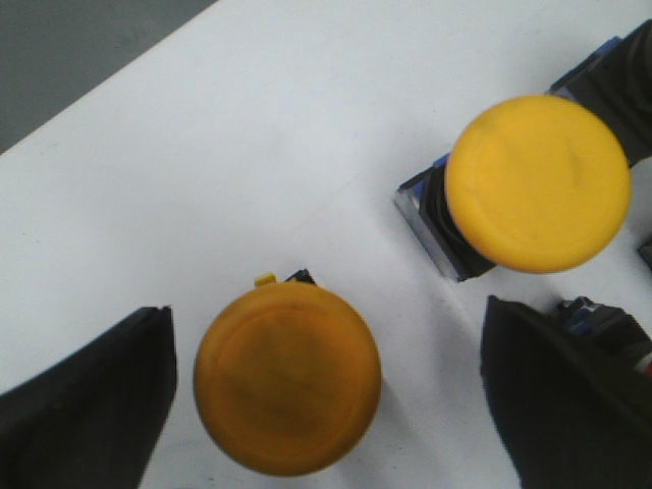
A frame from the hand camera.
In this image, the depth of the surface at <331, 259> is roughly 7.0 inches.
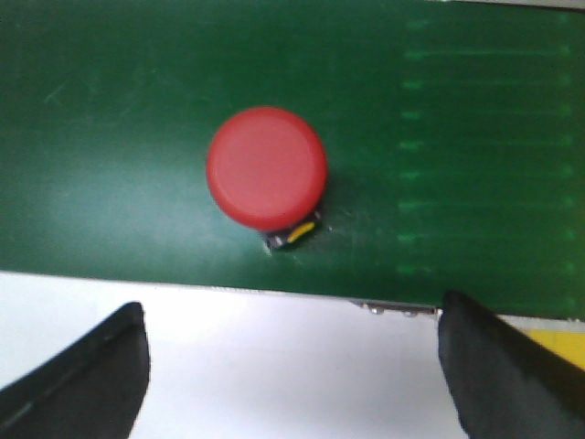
In this image, the depth of the surface at <40, 262> is roughly 8.3 inches.
